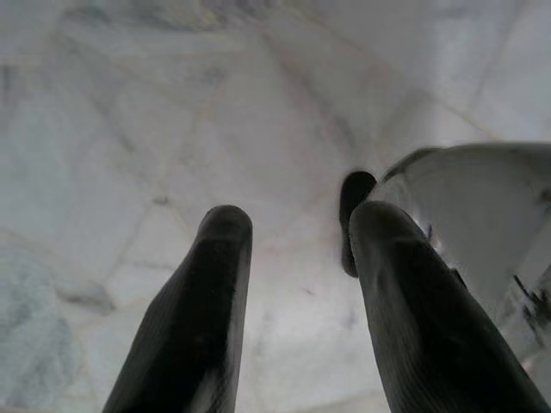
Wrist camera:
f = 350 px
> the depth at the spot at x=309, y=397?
65.8 centimetres
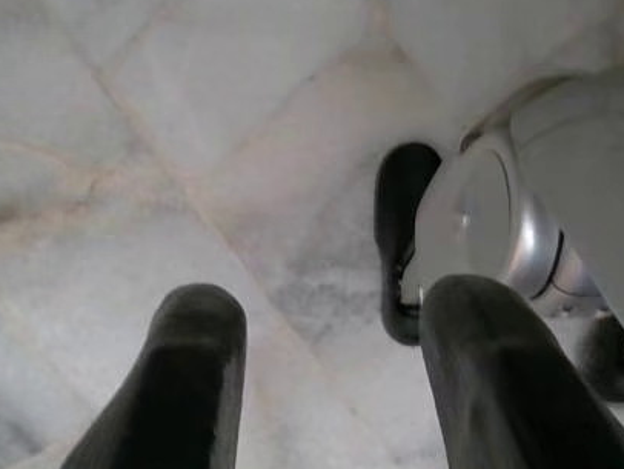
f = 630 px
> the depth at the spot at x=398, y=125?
59.7 centimetres
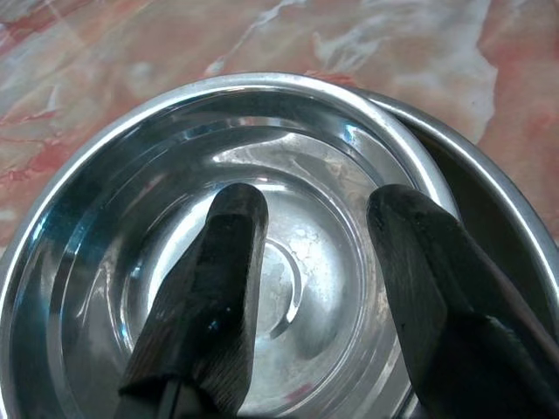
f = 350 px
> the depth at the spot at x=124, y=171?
15.5 centimetres
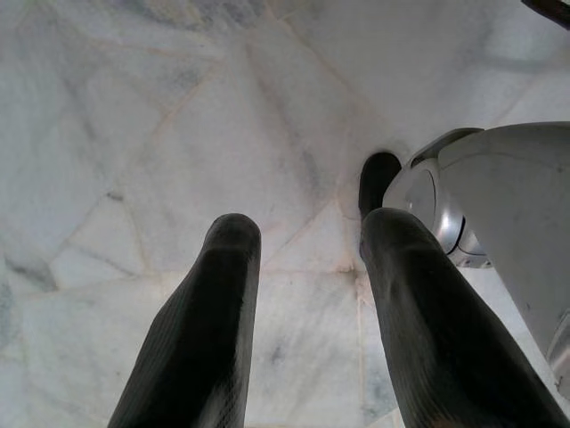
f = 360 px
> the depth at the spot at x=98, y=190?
65.5 centimetres
